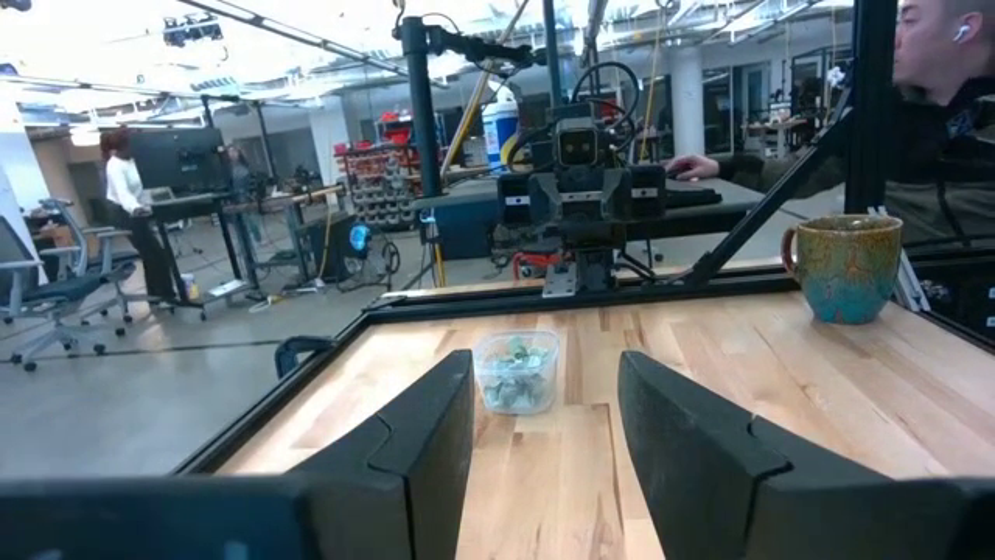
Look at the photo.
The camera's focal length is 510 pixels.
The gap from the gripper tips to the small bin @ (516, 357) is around thirty-six centimetres.
